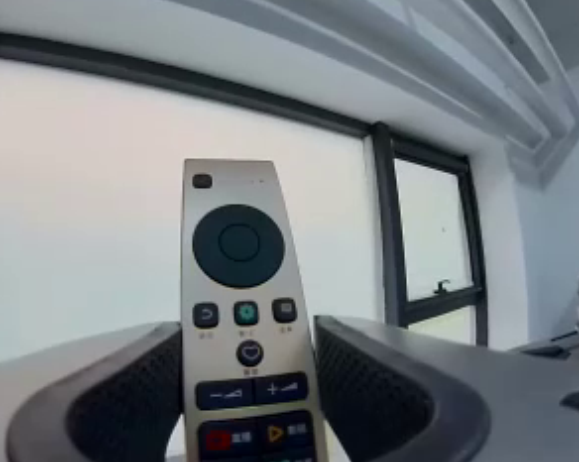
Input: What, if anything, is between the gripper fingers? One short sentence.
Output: A silver remote control with dark buttons is between the fingers.
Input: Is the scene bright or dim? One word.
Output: Bright
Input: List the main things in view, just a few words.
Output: remote, gripper fingers, dark-framed windows, white wall
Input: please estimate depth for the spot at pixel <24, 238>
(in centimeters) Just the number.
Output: 62.3
